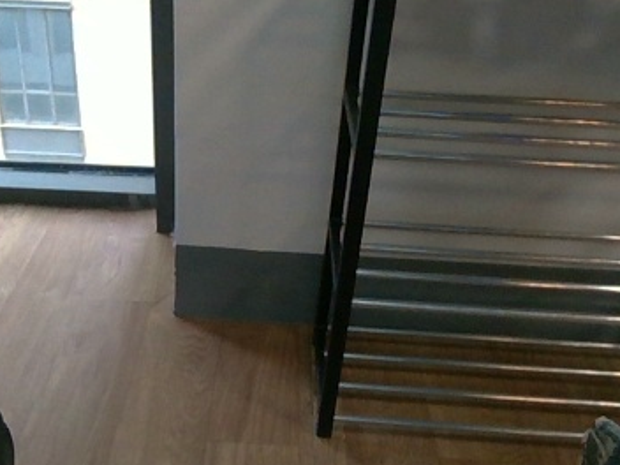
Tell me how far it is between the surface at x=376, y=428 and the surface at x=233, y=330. about 25.5 centimetres
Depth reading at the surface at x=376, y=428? about 80.6 centimetres
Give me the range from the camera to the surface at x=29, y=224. about 119.0 centimetres
